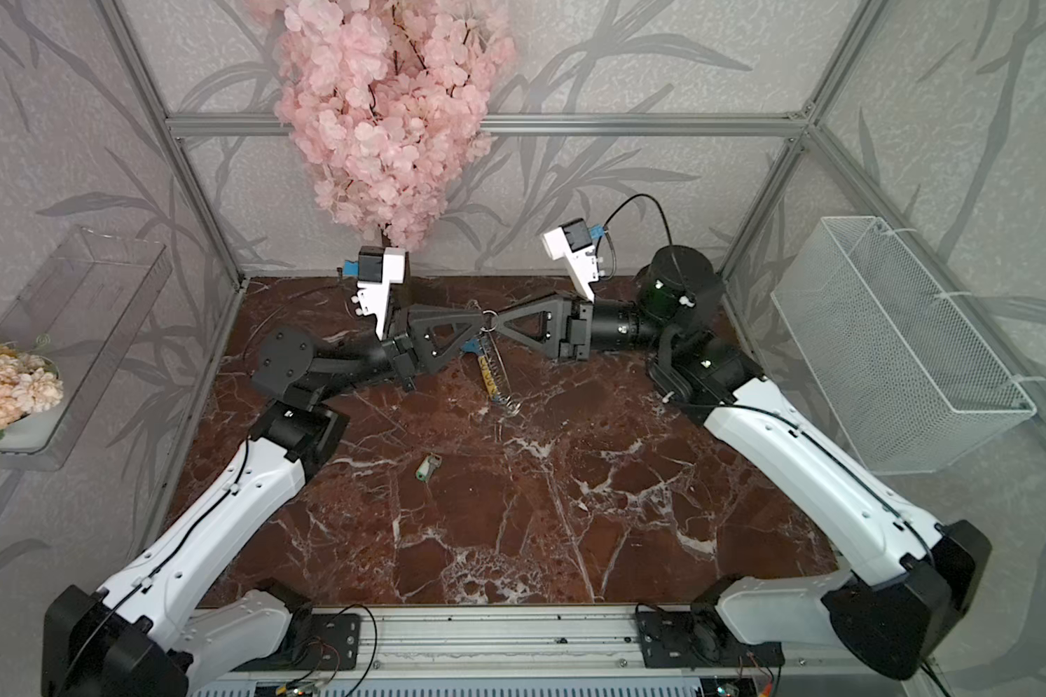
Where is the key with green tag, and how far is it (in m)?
(430, 463), 0.928 m
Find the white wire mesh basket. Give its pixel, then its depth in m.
(884, 382), 0.791 m
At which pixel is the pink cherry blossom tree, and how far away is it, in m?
(384, 110), 0.763 m
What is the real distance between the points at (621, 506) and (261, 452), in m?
0.631
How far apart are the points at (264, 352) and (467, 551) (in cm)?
52.9
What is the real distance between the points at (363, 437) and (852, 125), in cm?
102.2
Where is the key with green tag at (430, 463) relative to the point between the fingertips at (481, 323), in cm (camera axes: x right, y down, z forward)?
-7.6, 25.6, 37.2
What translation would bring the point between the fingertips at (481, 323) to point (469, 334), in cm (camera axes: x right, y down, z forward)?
-1.4, 1.2, -0.1
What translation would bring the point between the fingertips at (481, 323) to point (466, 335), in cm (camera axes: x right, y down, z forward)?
-1.6, 1.3, -0.1
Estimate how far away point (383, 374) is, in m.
0.548
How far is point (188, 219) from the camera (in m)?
1.087
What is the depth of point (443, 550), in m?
0.838
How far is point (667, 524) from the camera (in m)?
0.862
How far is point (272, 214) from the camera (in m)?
1.140
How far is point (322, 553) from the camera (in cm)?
83.5
